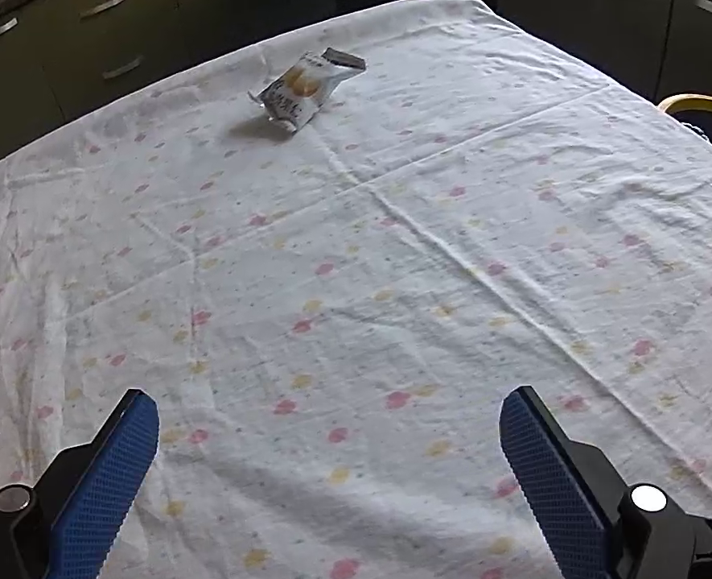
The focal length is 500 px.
<question>What is the direct line distance between the worktop @ (409, 303) and point (572, 338), in cm?</question>
<answer>It comes to 8.2 cm.</answer>
<question>checking depth order, the worktop @ (409, 303) or point (672, 190) nearer the camera?</question>
<answer>The worktop @ (409, 303), by the look of it.</answer>
<question>Report the depth value at point (134, 234). [cm]</question>
<answer>Roughly 29.4 cm.</answer>
